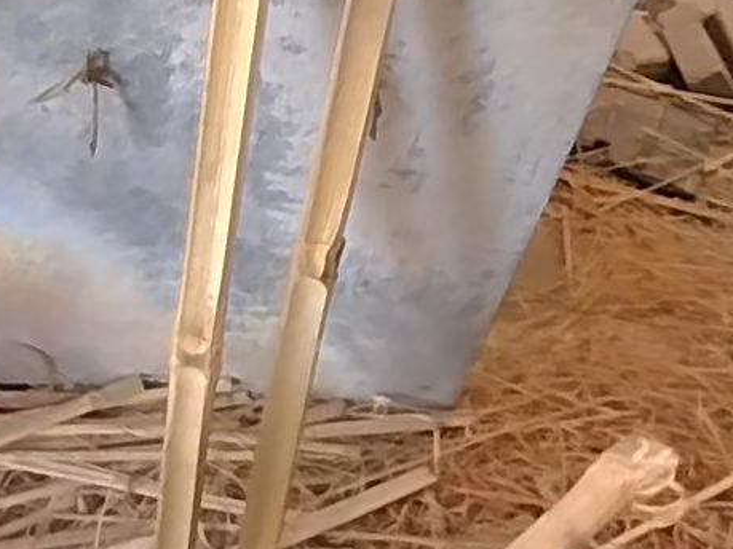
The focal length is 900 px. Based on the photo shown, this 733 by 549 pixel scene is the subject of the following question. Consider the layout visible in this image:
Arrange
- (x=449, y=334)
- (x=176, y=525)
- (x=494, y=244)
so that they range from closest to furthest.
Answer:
(x=176, y=525) < (x=494, y=244) < (x=449, y=334)

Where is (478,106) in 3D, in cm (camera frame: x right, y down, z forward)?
(9.2, -14.5, 79.4)

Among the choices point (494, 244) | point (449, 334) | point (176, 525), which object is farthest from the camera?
point (449, 334)

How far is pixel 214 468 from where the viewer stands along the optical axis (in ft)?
3.35

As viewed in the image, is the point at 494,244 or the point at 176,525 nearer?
the point at 176,525

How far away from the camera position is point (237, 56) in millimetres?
617

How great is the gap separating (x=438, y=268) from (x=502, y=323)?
40.0cm

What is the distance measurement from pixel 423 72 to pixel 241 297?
34.6 centimetres

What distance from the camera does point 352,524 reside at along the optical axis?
1.04m

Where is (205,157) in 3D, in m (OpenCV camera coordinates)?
(-0.119, -0.087, 0.650)

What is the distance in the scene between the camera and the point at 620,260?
142.6cm

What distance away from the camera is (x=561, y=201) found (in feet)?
4.89

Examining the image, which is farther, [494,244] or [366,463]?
[366,463]

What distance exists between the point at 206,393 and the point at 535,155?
36.7cm

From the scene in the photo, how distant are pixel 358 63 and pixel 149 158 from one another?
0.26 metres

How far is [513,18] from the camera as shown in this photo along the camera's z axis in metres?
0.73

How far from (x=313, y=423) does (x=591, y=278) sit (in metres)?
0.52

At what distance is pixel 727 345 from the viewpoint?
1305 millimetres

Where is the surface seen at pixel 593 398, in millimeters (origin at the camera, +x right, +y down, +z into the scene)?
(282, 157, 1225)

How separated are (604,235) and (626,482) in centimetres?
112.1

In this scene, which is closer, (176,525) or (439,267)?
(176,525)

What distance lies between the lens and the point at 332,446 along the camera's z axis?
3.526 feet

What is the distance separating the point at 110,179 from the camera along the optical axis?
825 mm
